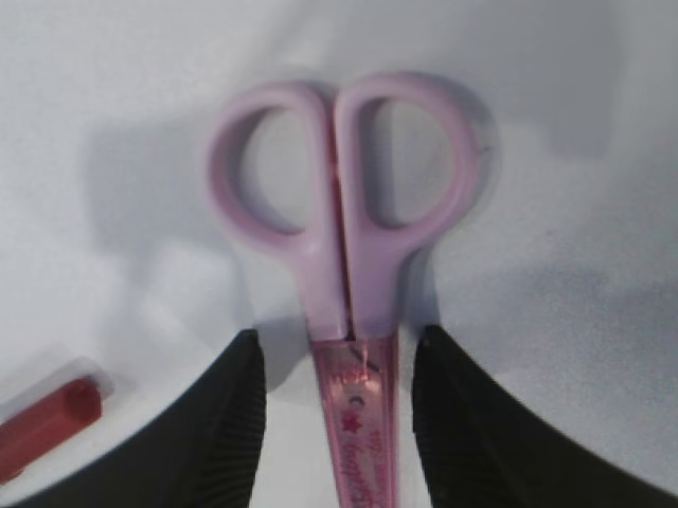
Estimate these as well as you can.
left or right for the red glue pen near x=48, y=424 left
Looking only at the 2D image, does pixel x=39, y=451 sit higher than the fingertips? no
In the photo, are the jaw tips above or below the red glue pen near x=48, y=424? above
